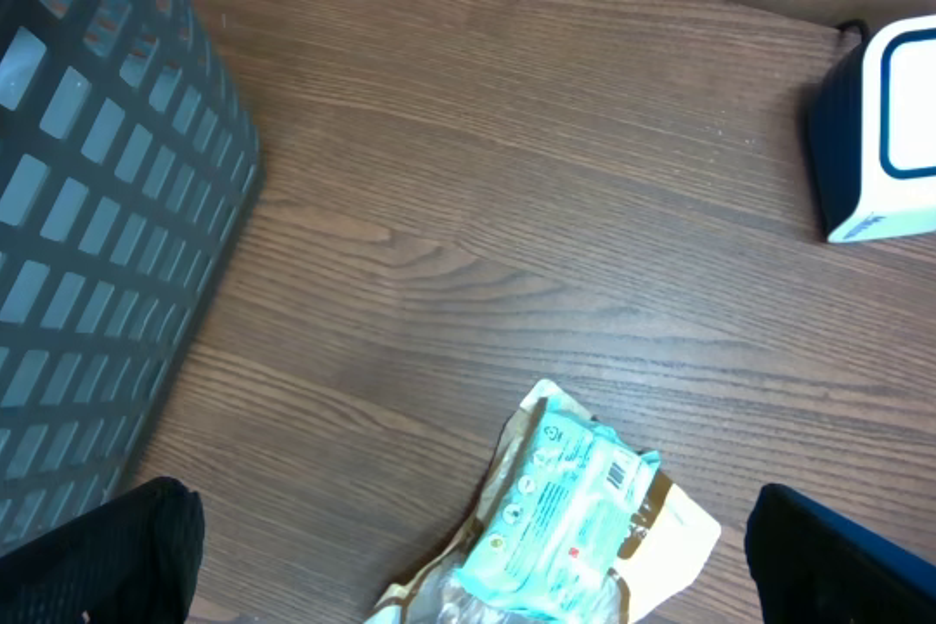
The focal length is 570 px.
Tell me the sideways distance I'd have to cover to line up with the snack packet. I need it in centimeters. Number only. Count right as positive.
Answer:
7.3
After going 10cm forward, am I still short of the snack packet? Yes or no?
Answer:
Yes
